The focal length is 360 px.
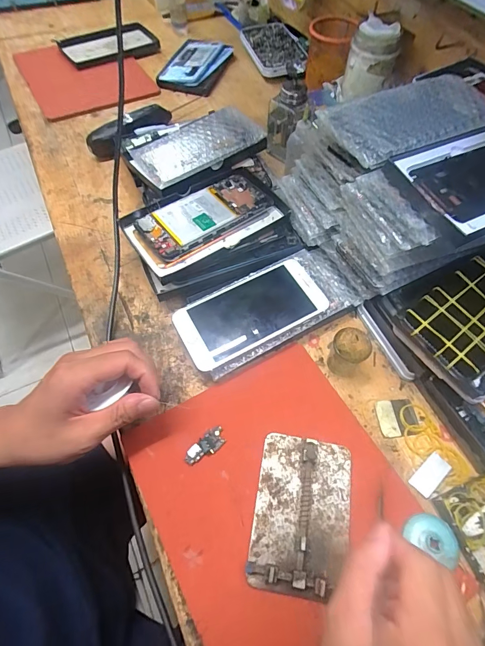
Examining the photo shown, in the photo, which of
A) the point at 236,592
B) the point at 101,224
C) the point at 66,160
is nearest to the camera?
the point at 236,592

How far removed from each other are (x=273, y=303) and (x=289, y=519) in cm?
20.2

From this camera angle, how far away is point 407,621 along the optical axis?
192mm

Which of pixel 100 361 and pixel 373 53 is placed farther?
pixel 373 53

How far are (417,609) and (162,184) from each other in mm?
457

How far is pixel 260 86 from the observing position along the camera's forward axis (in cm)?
64.1

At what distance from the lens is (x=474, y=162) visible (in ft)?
1.08

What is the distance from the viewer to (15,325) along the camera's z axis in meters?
1.19

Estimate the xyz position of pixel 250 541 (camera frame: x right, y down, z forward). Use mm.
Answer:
(7, 179, 298)

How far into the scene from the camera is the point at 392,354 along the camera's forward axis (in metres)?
0.39

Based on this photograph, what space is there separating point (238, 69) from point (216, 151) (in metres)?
0.32

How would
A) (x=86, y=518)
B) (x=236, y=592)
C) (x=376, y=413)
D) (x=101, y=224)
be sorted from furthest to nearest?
(x=101, y=224) > (x=86, y=518) > (x=376, y=413) > (x=236, y=592)

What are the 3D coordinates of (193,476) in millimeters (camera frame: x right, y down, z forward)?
(-44, 137, 323)

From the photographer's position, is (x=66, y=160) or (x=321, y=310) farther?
(x=66, y=160)

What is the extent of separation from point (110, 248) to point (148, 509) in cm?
30.5

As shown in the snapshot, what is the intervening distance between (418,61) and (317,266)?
0.38 meters

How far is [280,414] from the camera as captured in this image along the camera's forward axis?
349 millimetres

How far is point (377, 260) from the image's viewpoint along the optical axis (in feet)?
1.15

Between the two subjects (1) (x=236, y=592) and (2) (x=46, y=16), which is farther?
(2) (x=46, y=16)

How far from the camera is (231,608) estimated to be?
0.915 feet

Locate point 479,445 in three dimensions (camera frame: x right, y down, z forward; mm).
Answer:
(213, 110, 319)

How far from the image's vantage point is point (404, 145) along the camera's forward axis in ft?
1.04

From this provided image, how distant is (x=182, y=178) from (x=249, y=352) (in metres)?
0.25
